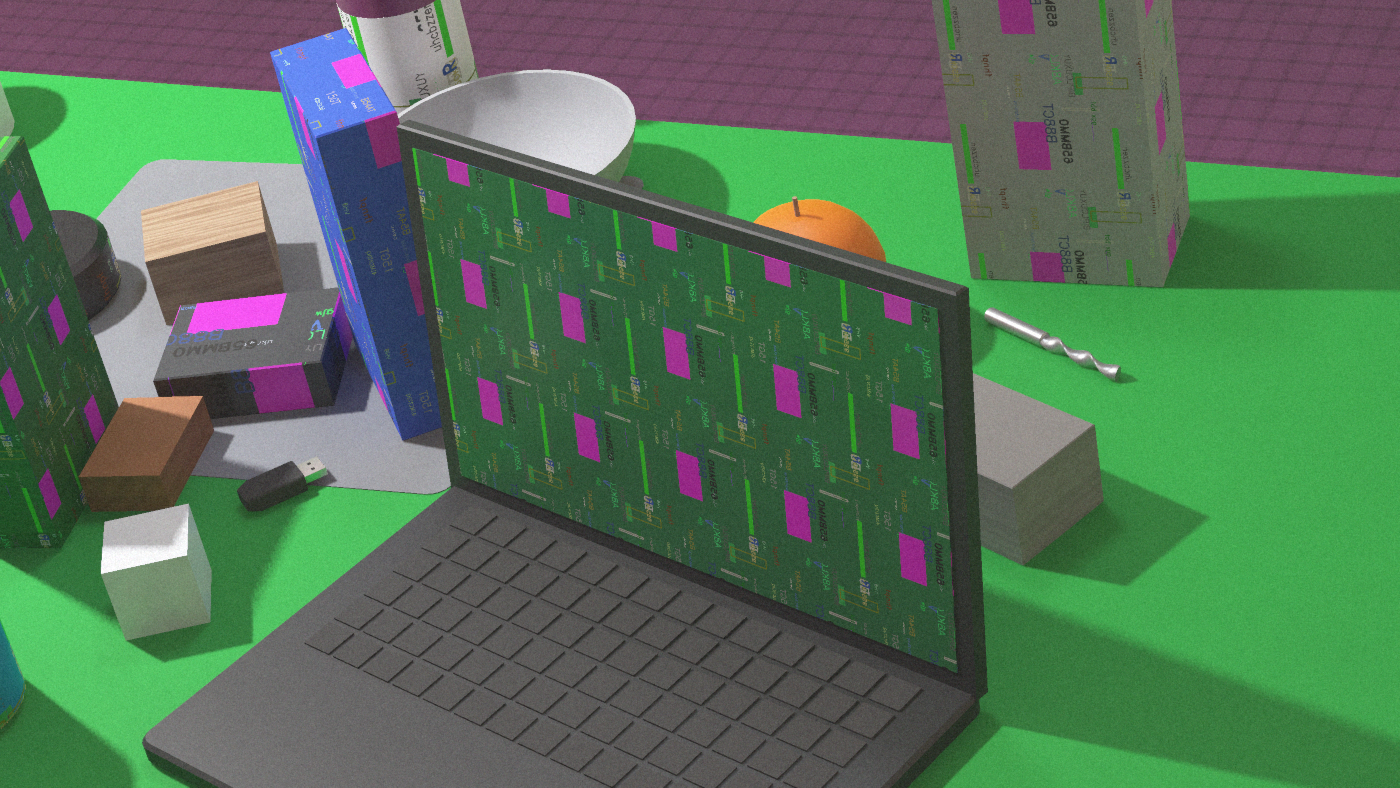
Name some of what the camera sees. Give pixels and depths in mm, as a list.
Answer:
- box (363, 216): 1367 mm

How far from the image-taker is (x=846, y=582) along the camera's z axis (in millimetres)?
1219

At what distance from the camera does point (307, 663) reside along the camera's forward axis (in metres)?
1.290

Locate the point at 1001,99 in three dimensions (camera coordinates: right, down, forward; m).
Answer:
(0.145, -0.141, 1.399)

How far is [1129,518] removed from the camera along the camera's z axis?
129.3cm

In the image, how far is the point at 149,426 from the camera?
144.8cm

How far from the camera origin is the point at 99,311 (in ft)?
5.203

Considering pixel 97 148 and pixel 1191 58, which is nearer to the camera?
pixel 97 148

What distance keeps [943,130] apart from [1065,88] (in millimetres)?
1811

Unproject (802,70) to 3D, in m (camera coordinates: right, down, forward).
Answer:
(0.118, -0.372, 3.350)

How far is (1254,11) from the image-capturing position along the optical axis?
129.20 inches

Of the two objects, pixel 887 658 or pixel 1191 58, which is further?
pixel 1191 58

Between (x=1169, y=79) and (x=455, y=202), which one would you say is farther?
(x=1169, y=79)

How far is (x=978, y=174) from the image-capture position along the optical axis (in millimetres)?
1430

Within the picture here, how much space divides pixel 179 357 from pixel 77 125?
34.5 cm

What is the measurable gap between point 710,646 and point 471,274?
0.200m

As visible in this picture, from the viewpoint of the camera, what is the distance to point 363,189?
1.360 meters

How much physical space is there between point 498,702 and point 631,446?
4.98 inches
